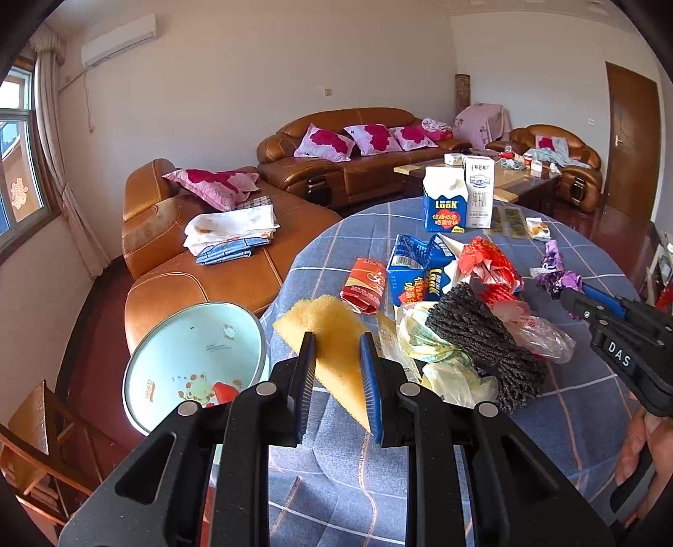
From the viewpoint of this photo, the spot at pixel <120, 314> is 141.8 cm away.
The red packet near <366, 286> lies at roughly 30.4 cm from the camera.
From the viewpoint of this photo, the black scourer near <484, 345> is 17.3 cm away.
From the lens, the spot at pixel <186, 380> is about 37.5 cm away.
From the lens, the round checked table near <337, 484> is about 17.5 cm away.
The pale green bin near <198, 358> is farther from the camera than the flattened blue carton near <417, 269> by 14.7 cm.
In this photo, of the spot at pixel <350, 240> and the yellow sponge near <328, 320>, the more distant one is the spot at pixel <350, 240>.
